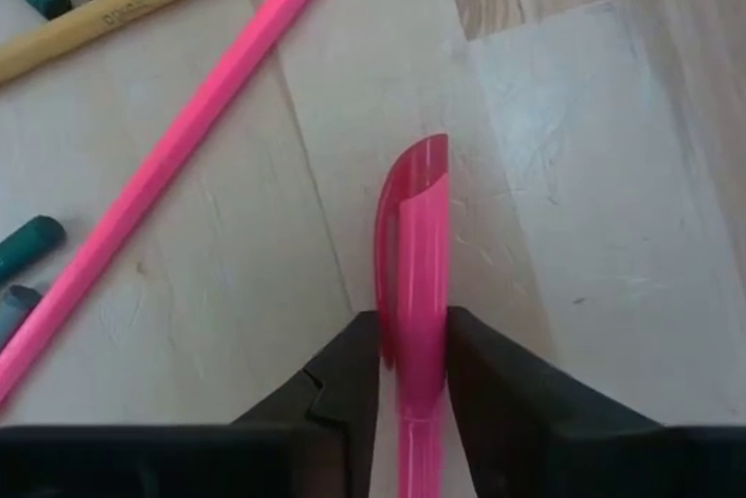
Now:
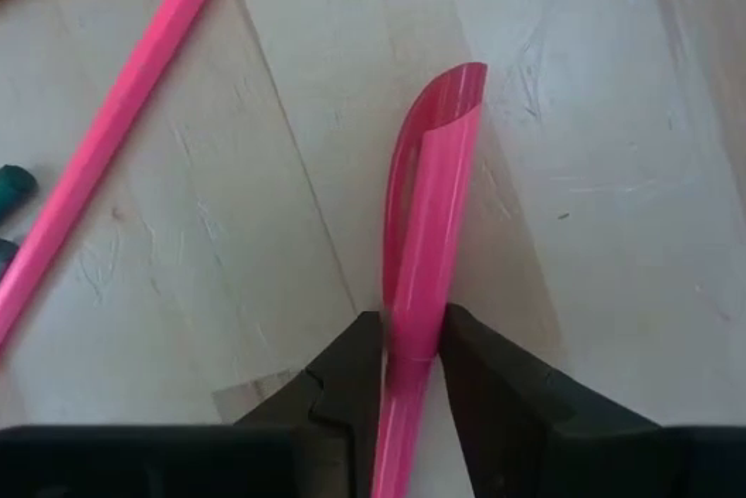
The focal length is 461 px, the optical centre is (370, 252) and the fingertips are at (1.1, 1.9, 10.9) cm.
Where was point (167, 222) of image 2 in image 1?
[190, 280]
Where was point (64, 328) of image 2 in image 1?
[75, 377]
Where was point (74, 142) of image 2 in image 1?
[109, 197]
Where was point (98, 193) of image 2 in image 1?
[125, 247]
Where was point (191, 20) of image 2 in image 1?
[234, 93]
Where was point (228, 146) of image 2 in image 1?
[257, 210]
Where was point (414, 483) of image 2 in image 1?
out of view
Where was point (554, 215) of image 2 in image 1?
[570, 299]
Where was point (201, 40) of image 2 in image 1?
[241, 112]
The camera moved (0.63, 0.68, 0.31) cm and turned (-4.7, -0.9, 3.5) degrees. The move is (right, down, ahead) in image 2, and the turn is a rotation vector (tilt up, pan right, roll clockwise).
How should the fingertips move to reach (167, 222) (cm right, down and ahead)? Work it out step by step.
Match in image 1: (190, 280)
Lens distortion: small
Corrected for the turn = (190, 280) rotated by (4.7, 0.9, -3.5) degrees = (200, 253)
Shift in x = 200 - 167 = 33 px
Pixels from centre = 200 - 370 = -170 px
Depth = (focal length * move right - pixels from centre * move ahead) / shift = (461 * 0.63 - (-170) * 0.31) / 33 = (290.43 - (-52.7)) / 33 = 343.13 / 33 = 10.4 cm
Right of the camera = (x - centre x) * depth / focal length = (167 - 370) * 10.4 / 461 = -4.6 cm
Down from the camera = (y - centre y) * depth / focal length = (222 - 252) * 10.4 / 461 = -0.7 cm
From the fingertips = (right, down, depth) - fingertips = (-4.6, -0.7, 10.4) - (1.1, 1.9, 10.9) = (-5.7, -2.6, -0.5) cm
Is that point where the fingertips would close? no
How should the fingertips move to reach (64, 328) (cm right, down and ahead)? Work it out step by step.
Match in image 1: (75, 377)
Lens distortion: small
Corrected for the turn = (75, 377) rotated by (4.7, 0.9, -3.5) degrees = (98, 353)
Shift in x = 98 - 64 = 34 px
Pixels from centre = 98 - 370 = -272 px
Depth = (focal length * move right - pixels from centre * move ahead) / shift = (461 * 0.63 - (-272) * 0.31) / 34 = (290.43 - (-84.32)) / 34 = 374.75 / 34 = 11.0 cm
Right of the camera = (x - centre x) * depth / focal length = (64 - 370) * 11.0 / 461 = -7.3 cm
Down from the camera = (y - centre y) * depth / focal length = (328 - 252) * 11.0 / 461 = 1.8 cm
From the fingertips = (right, down, depth) - fingertips = (-7.3, 1.8, 11.0) - (1.1, 1.9, 10.9) = (-8.4, -0.1, 0.1) cm
Is that point where the fingertips would close? no
